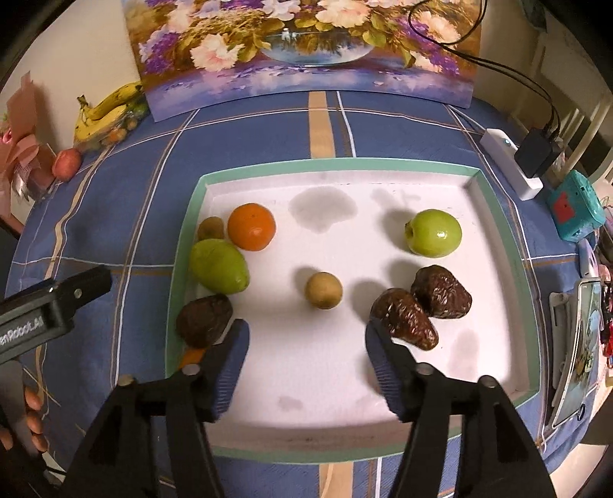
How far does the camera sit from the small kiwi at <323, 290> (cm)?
It's about 15.8 cm away.
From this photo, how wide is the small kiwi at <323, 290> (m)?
0.027 m, roughly.
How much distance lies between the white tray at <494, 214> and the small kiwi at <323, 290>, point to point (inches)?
roughly 7.5 in
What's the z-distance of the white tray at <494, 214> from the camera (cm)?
Close to 17.6 cm.
